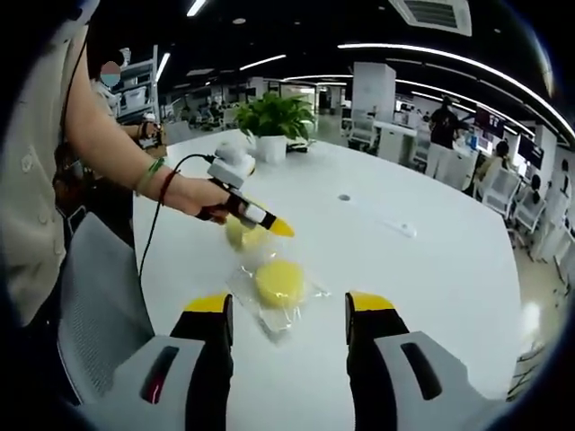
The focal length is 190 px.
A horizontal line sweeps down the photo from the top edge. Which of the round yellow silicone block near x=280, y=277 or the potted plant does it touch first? the potted plant
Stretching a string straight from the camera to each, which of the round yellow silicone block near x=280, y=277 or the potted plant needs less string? the round yellow silicone block
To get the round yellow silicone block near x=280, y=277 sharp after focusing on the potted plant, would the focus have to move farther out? no
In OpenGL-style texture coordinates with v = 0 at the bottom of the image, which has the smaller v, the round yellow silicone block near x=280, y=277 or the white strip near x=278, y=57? the round yellow silicone block
